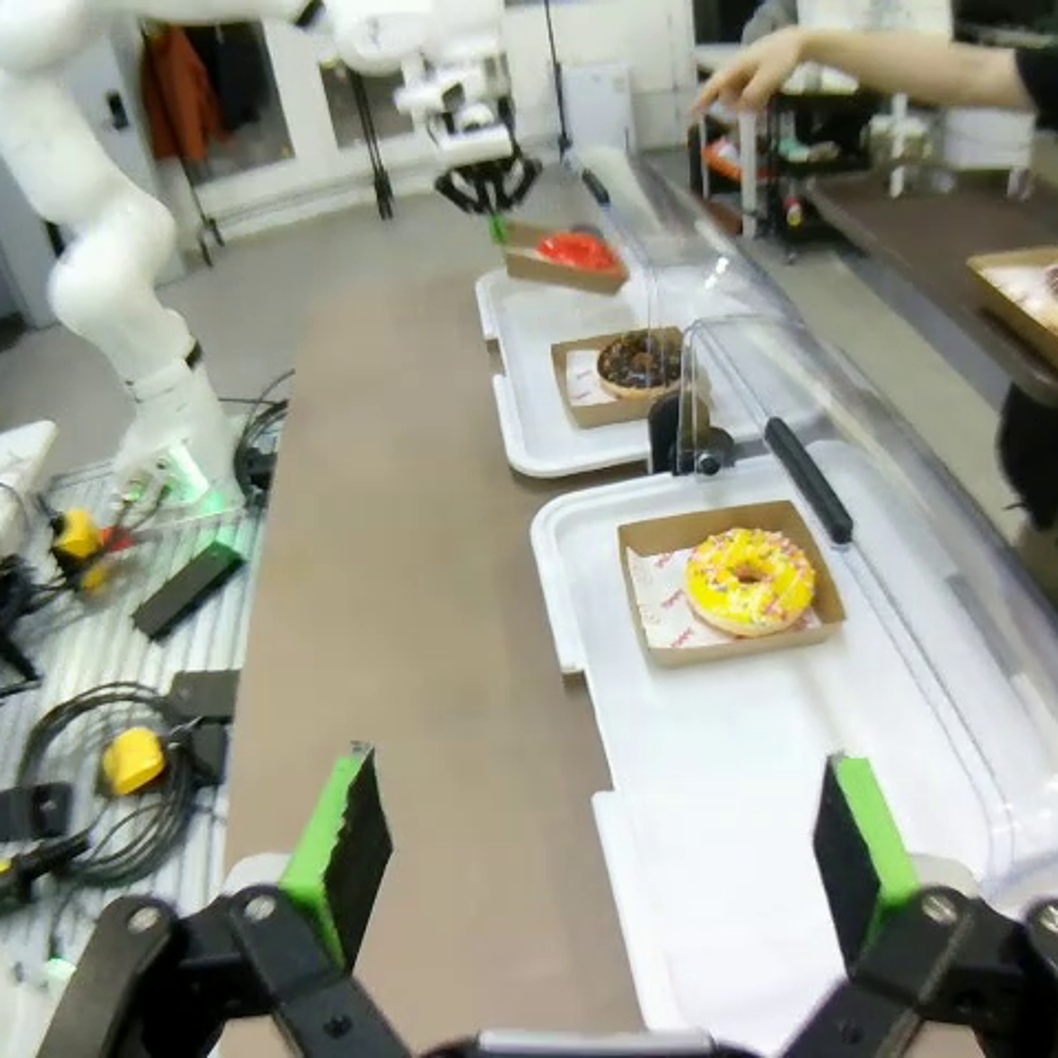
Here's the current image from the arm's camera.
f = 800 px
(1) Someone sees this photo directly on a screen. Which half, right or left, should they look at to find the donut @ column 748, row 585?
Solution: right
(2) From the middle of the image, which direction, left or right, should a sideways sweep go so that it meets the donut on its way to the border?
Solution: right
